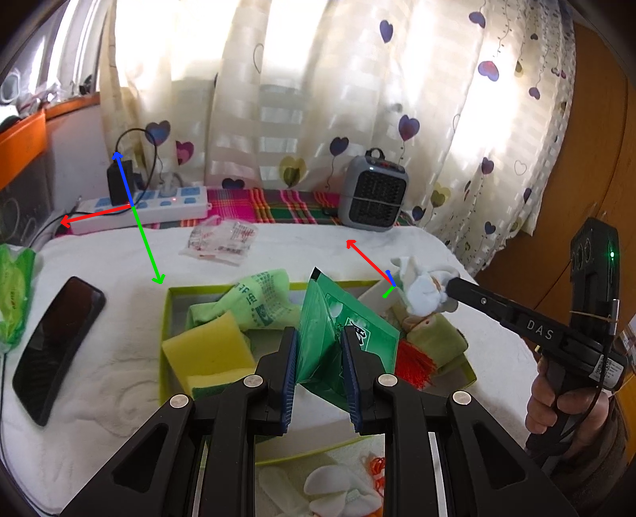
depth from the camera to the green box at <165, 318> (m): 0.168
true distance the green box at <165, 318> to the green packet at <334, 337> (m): 0.138
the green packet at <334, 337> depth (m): 0.123
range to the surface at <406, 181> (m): 0.391
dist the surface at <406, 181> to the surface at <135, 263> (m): 0.431
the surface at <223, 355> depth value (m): 0.150
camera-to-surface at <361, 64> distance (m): 0.323
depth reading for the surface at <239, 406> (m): 0.063
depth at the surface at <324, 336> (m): 0.118
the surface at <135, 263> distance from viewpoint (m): 0.233
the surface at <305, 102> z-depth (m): 0.375
